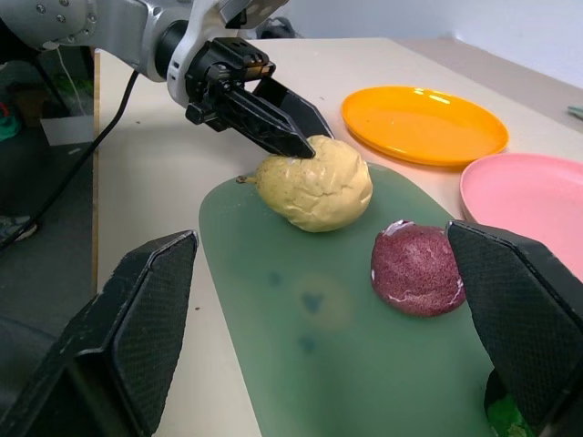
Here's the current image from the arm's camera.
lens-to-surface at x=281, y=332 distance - 8.7 in
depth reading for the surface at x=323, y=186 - 9.7 in
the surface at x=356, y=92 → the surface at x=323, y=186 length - 11.8 in
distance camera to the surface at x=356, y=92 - 19.5 in
